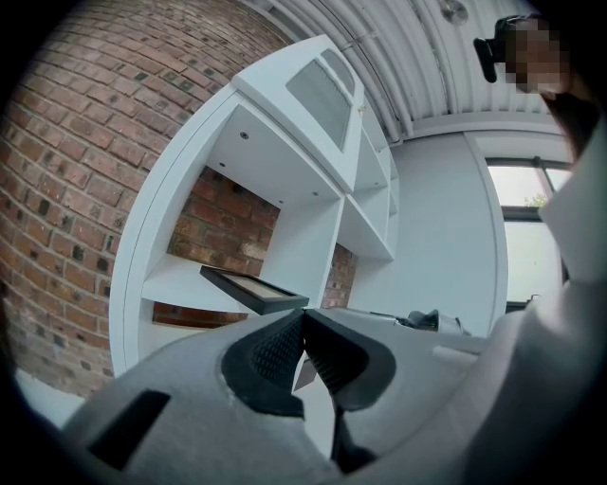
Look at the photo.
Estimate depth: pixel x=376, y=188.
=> 0.679 meters
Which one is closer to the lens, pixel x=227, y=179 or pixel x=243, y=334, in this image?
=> pixel x=243, y=334
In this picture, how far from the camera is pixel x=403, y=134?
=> 1.087 meters
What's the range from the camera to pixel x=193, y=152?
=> 0.110 meters
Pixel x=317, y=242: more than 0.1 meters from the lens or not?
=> yes
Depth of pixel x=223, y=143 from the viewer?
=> 0.210 meters
